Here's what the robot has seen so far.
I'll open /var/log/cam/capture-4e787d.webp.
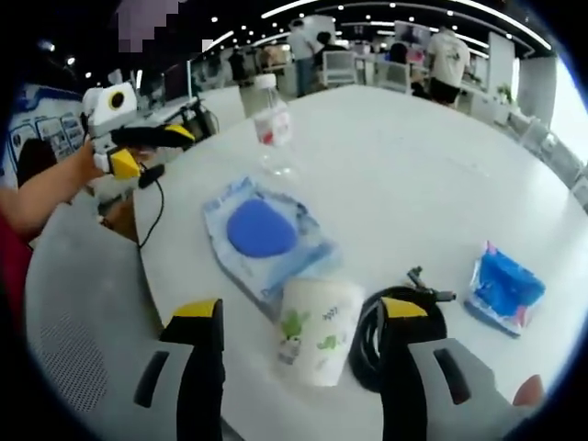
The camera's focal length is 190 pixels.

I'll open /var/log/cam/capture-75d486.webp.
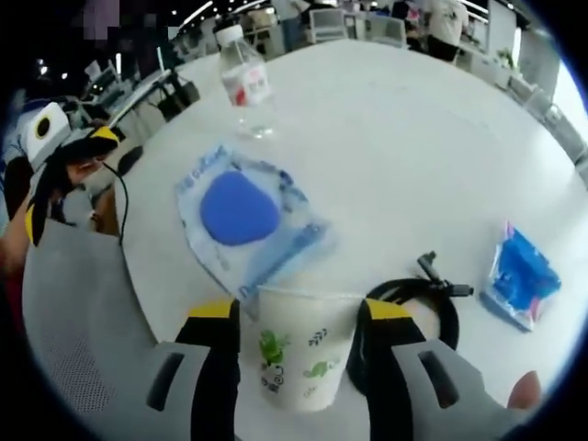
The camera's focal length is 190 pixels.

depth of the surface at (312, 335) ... 3.4 inches
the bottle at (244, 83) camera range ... 7.6 inches
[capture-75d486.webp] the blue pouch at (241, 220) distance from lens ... 7.6 inches
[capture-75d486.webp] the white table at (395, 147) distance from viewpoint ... 8.8 inches
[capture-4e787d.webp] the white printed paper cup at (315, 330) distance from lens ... 4.6 inches
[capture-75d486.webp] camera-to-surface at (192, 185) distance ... 9.5 inches
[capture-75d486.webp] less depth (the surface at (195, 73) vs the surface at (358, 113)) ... The surface at (358, 113)
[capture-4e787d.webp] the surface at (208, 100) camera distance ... 61.8 inches
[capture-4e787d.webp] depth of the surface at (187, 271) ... 9.0 inches
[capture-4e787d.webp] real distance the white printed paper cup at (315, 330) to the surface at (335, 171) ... 10.8 inches
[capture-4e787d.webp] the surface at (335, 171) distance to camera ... 13.1 inches
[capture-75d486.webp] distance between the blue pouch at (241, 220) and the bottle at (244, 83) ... 6.7 inches
